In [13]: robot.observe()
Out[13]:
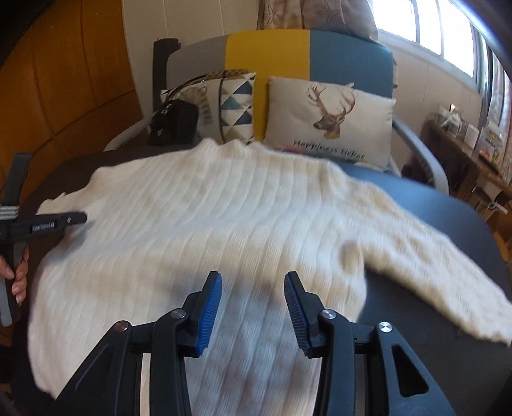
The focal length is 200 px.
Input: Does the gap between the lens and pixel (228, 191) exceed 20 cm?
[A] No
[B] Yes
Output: B
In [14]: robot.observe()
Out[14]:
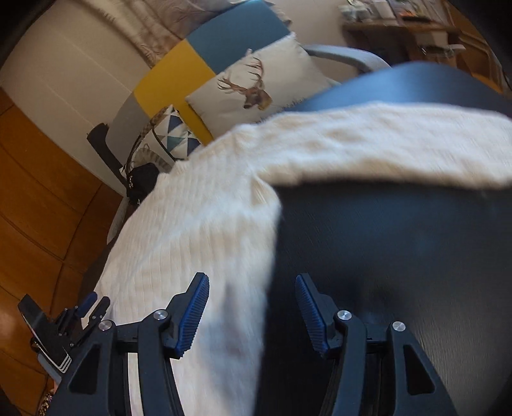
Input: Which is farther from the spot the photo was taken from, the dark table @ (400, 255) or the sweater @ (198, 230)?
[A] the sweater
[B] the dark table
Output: A
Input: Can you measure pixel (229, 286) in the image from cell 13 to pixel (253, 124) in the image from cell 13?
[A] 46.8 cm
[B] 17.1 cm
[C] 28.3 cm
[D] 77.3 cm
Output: D
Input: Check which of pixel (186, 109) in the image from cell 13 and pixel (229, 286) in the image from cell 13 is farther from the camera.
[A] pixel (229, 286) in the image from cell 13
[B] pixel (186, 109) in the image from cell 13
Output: B
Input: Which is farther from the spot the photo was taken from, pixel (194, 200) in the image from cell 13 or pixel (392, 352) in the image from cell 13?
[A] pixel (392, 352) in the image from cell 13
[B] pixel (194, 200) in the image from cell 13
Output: B
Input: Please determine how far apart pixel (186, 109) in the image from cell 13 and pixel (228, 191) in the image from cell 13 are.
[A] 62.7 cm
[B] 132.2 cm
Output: A
